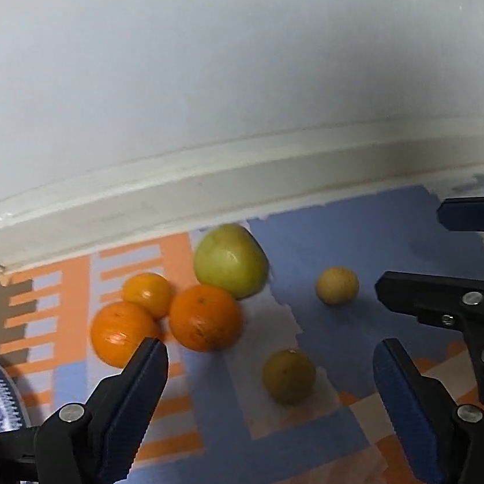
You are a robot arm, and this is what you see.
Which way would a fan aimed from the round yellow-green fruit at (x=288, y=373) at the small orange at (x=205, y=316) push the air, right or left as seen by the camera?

left

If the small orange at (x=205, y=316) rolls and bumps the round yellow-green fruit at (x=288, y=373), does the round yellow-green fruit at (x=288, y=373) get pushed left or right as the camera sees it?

right

